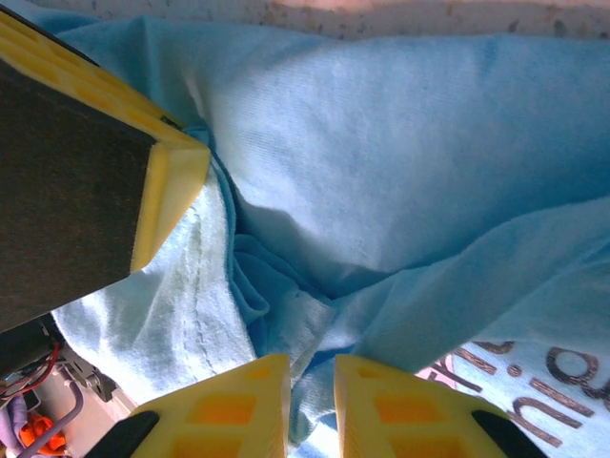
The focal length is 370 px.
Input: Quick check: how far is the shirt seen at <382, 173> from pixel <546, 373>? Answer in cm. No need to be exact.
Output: 6 cm or so.
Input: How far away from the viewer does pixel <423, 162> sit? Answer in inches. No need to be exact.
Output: It's 3 in away.
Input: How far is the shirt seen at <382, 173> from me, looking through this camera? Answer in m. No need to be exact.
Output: The depth is 0.09 m.
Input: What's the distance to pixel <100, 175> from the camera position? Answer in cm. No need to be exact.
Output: 7 cm or so.
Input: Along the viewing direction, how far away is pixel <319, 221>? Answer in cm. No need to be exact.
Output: I'd estimate 10 cm.
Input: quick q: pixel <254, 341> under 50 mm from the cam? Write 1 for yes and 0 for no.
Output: 0
